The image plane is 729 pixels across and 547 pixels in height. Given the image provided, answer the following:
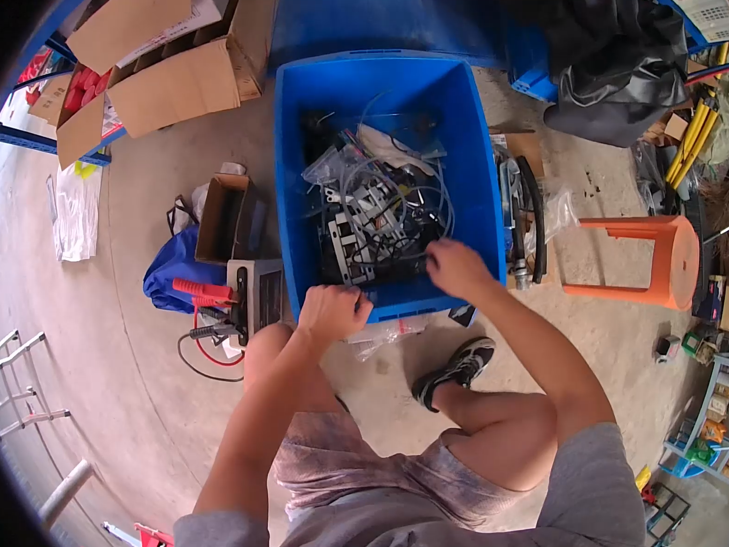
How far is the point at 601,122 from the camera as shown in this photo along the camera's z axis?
500mm

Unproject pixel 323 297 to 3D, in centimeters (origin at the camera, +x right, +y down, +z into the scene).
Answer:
(-6.8, 3.9, 46.8)

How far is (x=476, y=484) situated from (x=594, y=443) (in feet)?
0.854

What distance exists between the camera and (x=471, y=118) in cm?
51.7

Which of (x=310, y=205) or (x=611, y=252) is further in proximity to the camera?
(x=611, y=252)

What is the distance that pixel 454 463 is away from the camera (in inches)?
17.24

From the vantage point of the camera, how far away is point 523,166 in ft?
2.439

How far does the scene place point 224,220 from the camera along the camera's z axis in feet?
2.244

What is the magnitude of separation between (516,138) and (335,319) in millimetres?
835

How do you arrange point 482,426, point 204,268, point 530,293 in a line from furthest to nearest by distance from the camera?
point 530,293
point 204,268
point 482,426

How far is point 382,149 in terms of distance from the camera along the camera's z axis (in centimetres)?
75.1

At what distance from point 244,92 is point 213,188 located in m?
0.238

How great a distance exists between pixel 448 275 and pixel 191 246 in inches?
27.14

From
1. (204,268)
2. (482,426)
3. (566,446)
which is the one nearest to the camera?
(566,446)

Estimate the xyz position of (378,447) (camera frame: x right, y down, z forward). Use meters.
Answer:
(0.034, 0.614, 0.875)

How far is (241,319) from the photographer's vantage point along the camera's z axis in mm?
555

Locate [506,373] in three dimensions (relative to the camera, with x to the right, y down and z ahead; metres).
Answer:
(0.505, 0.367, 0.897)

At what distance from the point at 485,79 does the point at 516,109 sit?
16.2 cm

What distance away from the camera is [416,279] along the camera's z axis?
783 mm

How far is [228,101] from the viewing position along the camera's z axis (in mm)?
438

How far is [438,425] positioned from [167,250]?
1045mm

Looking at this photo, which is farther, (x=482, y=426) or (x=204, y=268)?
(x=204, y=268)

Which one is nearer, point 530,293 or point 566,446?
point 566,446
